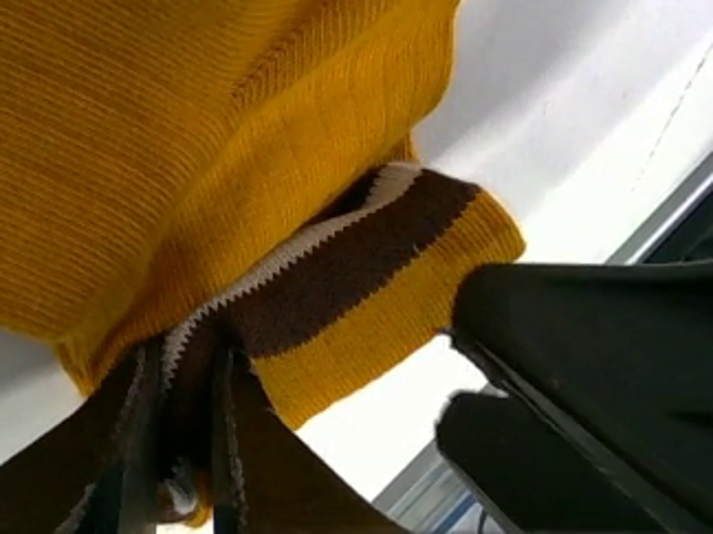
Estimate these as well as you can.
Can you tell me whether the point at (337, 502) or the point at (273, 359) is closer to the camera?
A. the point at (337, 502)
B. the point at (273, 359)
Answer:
A. the point at (337, 502)
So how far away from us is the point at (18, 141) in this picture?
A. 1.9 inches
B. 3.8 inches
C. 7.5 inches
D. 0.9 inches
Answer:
B. 3.8 inches
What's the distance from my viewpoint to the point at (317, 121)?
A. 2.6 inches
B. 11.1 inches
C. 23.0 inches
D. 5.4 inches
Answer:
D. 5.4 inches
